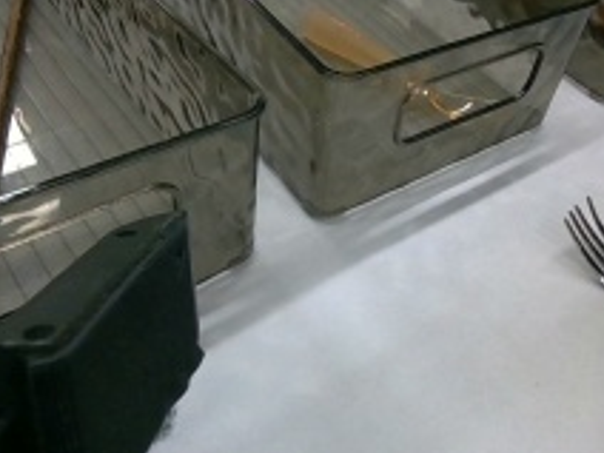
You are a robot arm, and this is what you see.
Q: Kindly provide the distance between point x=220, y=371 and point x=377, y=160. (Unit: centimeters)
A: roughly 10.3 centimetres
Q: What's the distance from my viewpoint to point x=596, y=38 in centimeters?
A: roughly 32.5 centimetres
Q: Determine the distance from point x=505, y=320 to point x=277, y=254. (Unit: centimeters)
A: roughly 9.4 centimetres
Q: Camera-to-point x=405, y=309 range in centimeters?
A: roughly 23.8 centimetres
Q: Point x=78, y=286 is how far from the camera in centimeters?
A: roughly 7.9 centimetres
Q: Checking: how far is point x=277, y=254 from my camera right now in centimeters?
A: roughly 25.3 centimetres
